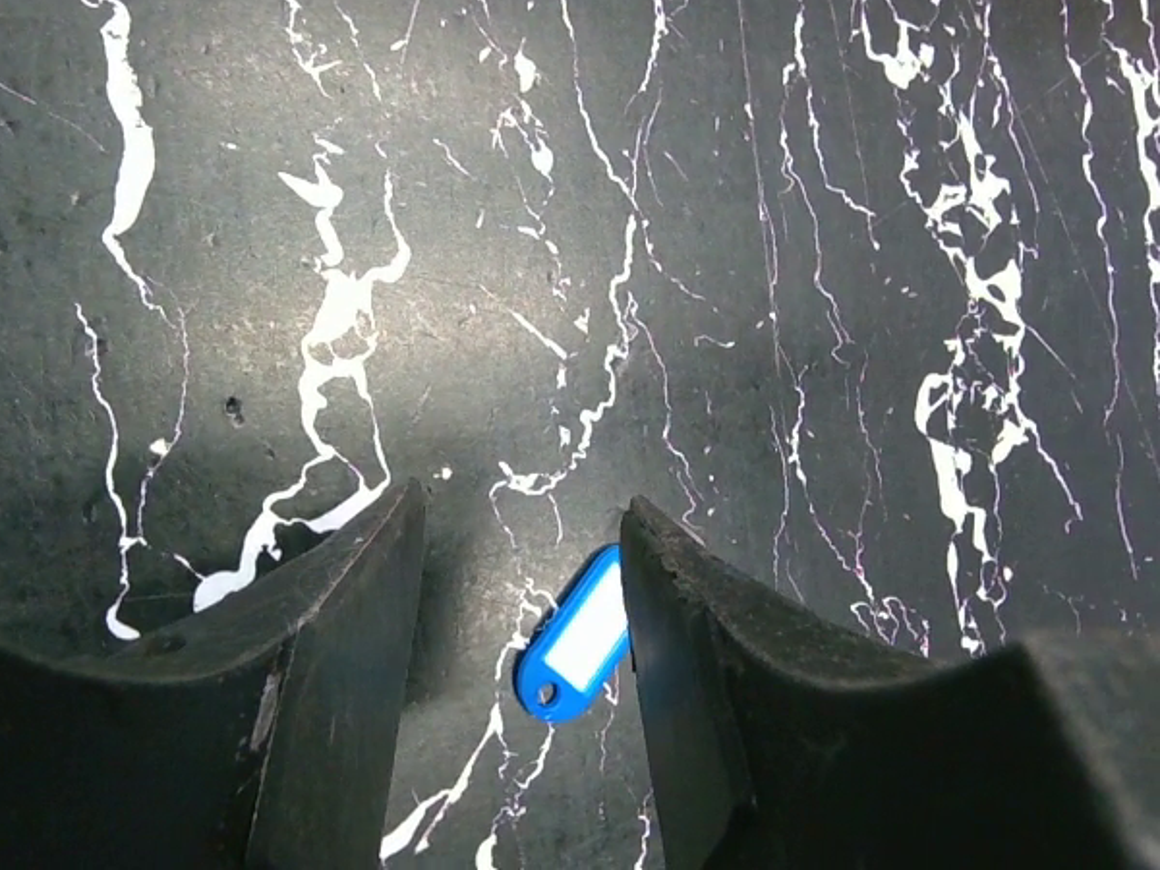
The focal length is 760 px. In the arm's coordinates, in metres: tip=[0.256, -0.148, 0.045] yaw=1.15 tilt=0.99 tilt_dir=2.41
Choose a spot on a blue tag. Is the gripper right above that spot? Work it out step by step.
Blue tag: pixel (565, 667)
Spot straight below the gripper: (462, 498)
Offset right in the image ≈ 0.025 m
Offset up in the image ≈ -0.040 m
Image right, in the arm's axes = (cos(yaw), sin(yaw)) = (cos(1.15), sin(1.15)) = (0.408, 0.913)
Image up, in the arm's axes = (-sin(yaw), cos(yaw)) = (-0.913, 0.408)
Move = offset right * image right + offset up * image up = 0.025 * (0.408, 0.913) + (-0.040) * (-0.913, 0.408) = (0.047, 0.007) m
Target = tip + move = (0.256, -0.148) + (0.047, 0.007) = (0.303, -0.141) m
Length of the move = sqrt(0.047^2 + 0.007^2) = 0.048 m
Lined up (within 0.02 m)? 0.048 >= 0.02, so no
